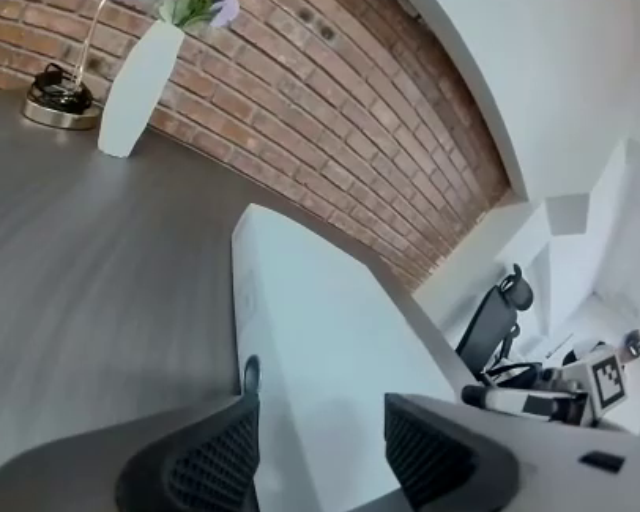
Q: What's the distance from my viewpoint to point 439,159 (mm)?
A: around 830 millimeters
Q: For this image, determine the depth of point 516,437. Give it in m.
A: around 0.038 meters
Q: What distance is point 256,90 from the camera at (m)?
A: around 0.549 meters
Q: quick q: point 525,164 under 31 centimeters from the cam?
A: no
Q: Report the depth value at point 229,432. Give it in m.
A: around 0.065 meters
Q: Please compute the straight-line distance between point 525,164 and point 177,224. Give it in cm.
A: around 118.9 centimeters
